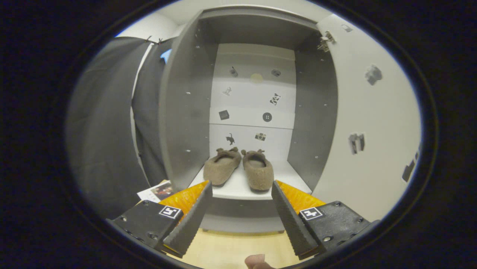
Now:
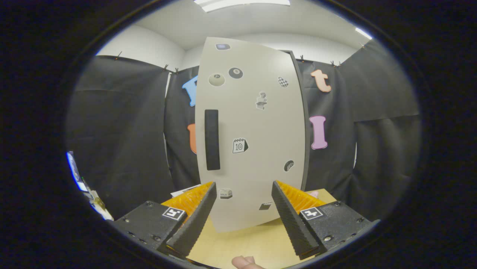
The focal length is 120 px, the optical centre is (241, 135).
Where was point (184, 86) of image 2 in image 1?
[163, 55]
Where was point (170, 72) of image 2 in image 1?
[151, 43]
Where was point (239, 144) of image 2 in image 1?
moved
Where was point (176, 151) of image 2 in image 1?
[144, 135]
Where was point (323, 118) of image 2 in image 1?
hidden
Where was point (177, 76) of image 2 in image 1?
[159, 46]
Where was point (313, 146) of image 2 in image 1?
hidden
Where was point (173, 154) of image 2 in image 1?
[141, 138]
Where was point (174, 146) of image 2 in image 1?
[142, 128]
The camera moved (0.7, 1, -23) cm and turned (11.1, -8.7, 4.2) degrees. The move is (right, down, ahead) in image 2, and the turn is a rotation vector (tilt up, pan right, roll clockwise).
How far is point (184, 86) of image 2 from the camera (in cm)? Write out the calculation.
Match in image 1: (163, 55)
Lens distortion: too large to triangulate
Depth ~ 98.3 cm
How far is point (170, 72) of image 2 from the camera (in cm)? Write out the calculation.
Match in image 1: (151, 43)
Lens distortion: too large to triangulate
Depth ~ 99.0 cm
